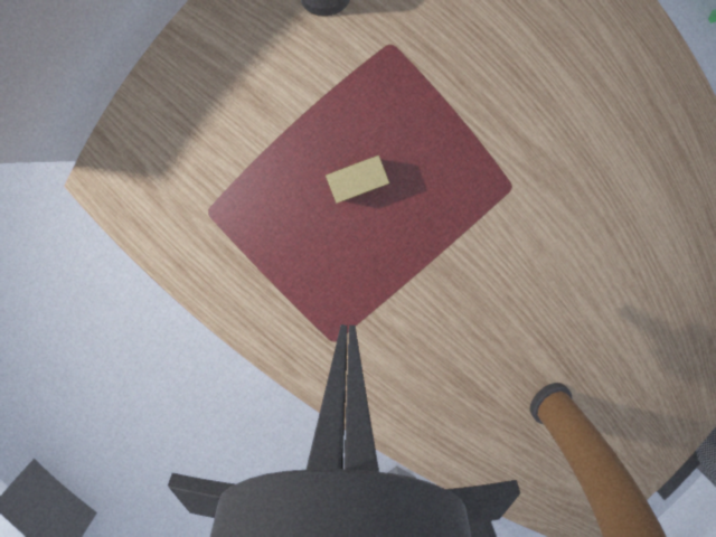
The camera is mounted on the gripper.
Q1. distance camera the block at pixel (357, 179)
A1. 17.0 in

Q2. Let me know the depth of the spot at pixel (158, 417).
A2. 60.4 in

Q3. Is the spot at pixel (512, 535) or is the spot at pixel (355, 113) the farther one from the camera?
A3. the spot at pixel (512, 535)

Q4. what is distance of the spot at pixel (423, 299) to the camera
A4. 21.0 in

